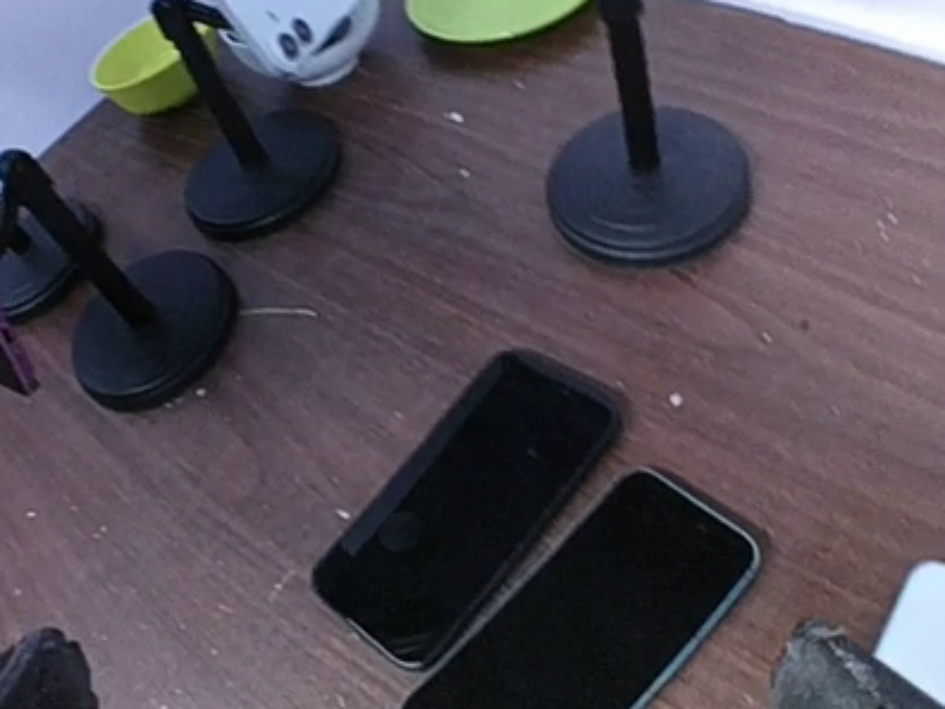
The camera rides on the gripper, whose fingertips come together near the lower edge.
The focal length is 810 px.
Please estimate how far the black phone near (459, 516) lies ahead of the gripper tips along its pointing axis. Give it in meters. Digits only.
0.20
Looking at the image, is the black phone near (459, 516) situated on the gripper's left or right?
right
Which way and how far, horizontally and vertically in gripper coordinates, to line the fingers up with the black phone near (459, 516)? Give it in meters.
0.02 to the right; 0.15 down
